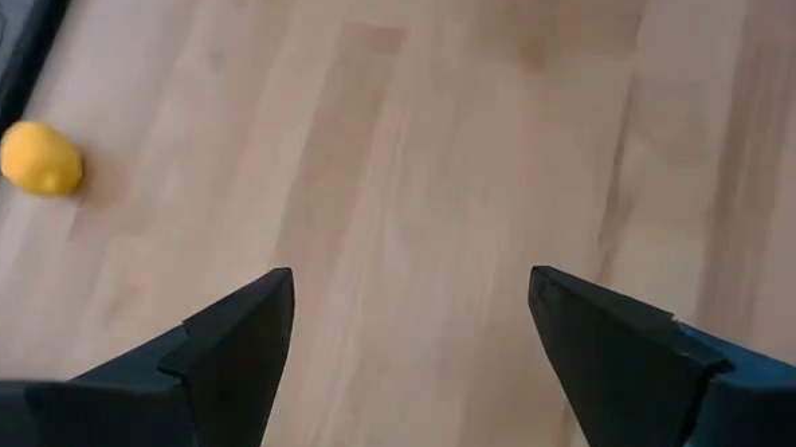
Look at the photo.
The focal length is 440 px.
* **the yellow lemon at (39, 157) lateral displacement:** left by 261mm
